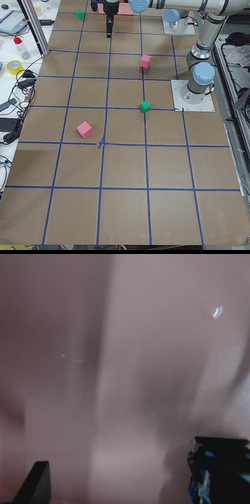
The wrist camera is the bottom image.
From the end effector fingertips to the button seen at (230, 470) it is 5.8 centimetres.
